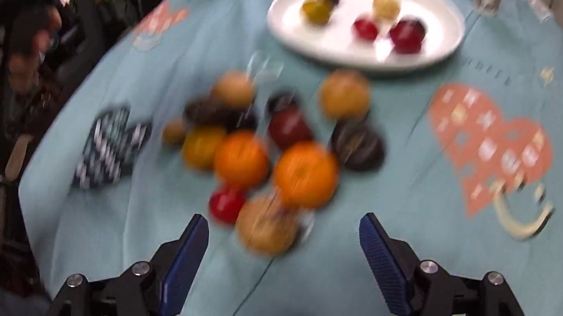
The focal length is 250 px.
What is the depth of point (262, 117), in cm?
23.9
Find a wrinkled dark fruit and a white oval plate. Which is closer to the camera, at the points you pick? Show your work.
Wrinkled dark fruit: at (358, 146), depth ≈ 18.3 cm
White oval plate: at (333, 43), depth ≈ 27.3 cm
Comparison: 18.3 < 27.3
Answer: wrinkled dark fruit
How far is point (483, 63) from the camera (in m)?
0.22
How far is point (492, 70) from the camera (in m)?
0.21
